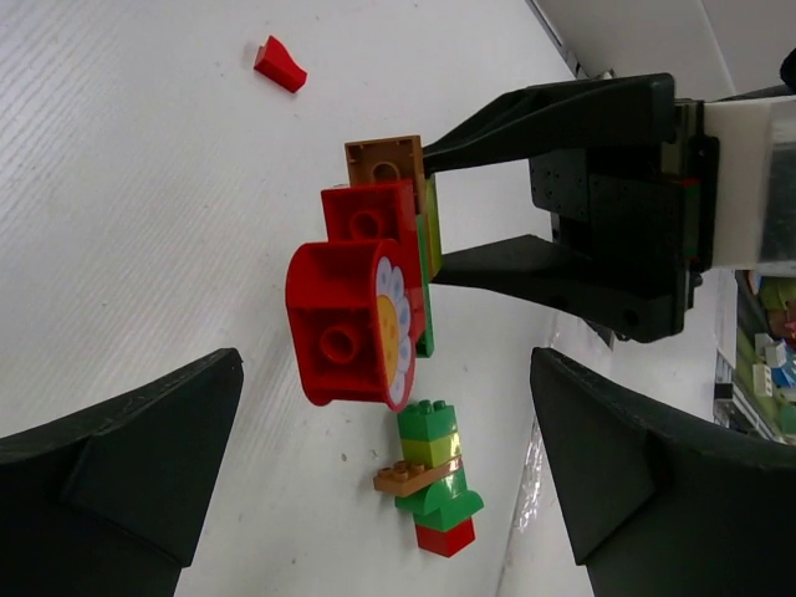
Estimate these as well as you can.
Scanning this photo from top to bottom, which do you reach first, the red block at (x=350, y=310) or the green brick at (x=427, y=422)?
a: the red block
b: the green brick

a: the red block

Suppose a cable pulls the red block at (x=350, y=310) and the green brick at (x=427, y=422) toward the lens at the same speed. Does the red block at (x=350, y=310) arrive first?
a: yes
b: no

a: yes

